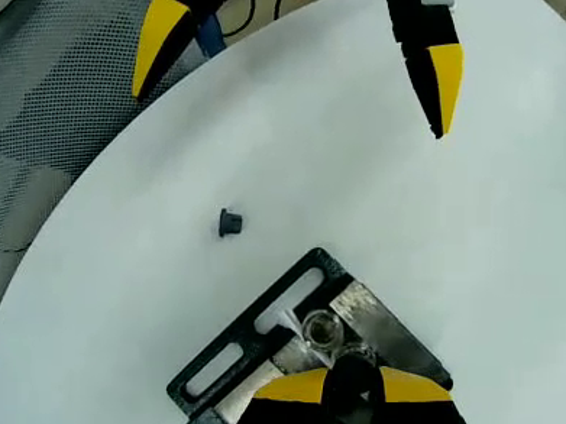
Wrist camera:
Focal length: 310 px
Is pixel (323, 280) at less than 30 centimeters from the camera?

yes

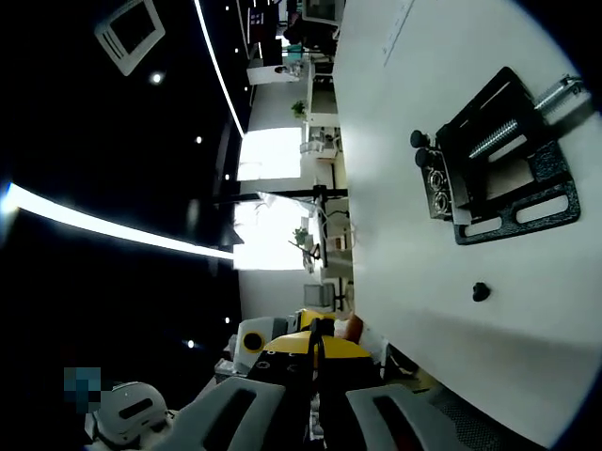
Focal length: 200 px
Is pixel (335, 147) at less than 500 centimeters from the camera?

yes

